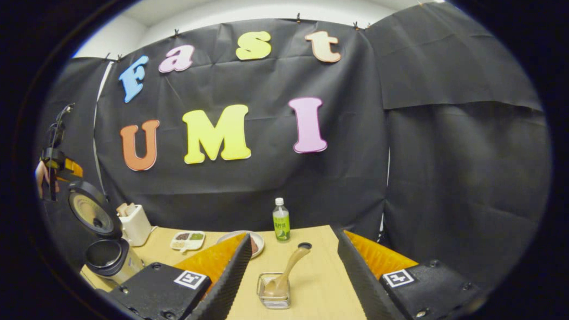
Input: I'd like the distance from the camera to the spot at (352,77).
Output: 861 millimeters
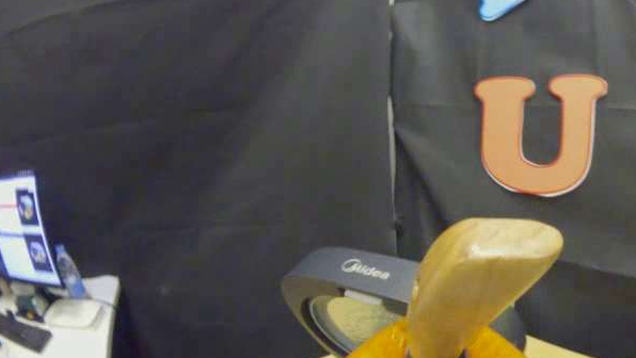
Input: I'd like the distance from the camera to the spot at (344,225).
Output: 949 millimeters
